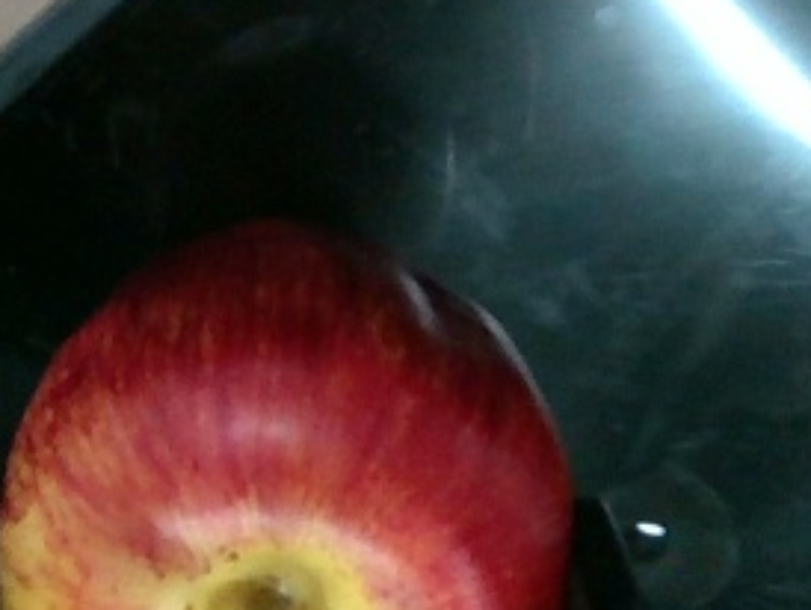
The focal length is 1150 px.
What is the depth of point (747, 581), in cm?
23.8
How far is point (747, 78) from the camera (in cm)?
20.2
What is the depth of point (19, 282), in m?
0.212
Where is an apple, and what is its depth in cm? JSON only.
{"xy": [282, 531], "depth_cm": 12.5}
